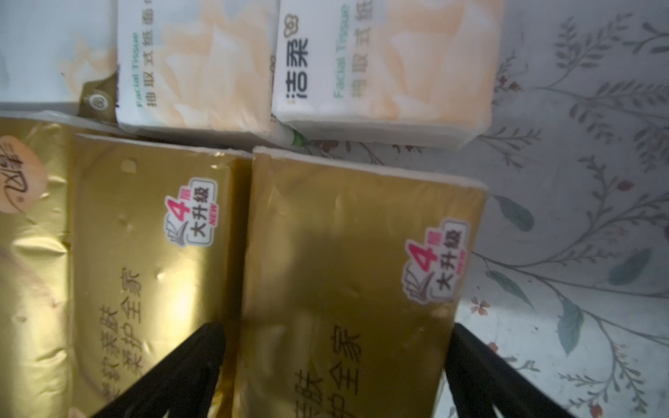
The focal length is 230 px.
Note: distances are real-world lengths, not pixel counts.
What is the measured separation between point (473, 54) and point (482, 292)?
0.122 meters

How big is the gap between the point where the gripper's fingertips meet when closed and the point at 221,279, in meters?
0.051

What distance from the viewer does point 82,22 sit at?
11.6 cm

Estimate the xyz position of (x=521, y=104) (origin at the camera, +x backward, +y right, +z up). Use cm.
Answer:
(-12.9, 10.5, 5.2)

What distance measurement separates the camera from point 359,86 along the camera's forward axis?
0.090 metres

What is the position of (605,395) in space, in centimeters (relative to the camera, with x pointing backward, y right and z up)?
(-13.2, 15.5, -10.0)

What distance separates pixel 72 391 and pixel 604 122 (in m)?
0.292

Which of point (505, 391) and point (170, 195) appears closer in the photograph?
point (505, 391)

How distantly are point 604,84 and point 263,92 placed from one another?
172mm

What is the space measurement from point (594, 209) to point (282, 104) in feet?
0.559

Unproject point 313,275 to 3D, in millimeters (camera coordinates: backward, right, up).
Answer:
(-80, -6, -22)

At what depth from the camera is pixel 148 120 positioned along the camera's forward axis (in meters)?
0.113

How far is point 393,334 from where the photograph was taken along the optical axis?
0.250 ft

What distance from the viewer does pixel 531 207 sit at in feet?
0.432

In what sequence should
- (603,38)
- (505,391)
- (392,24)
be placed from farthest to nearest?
(603,38), (392,24), (505,391)

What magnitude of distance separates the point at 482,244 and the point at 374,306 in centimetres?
9.8

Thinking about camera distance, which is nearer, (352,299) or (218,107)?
(352,299)

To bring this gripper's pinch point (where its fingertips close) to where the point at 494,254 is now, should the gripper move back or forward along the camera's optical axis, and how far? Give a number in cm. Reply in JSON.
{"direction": "forward", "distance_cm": 4.2}

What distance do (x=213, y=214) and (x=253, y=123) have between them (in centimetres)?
4.1

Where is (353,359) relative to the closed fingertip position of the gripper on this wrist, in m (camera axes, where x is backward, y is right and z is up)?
(0.016, 0.007, 0.002)

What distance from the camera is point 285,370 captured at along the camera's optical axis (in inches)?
3.38

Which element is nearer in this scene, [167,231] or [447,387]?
[167,231]

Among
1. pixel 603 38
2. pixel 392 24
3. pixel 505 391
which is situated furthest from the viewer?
pixel 603 38

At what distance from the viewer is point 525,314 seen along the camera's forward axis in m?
0.137

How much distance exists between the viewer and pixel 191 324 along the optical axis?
9.4cm

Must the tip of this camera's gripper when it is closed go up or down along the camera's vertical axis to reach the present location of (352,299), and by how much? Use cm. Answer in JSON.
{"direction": "up", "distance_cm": 2.2}

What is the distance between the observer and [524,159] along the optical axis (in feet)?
0.429
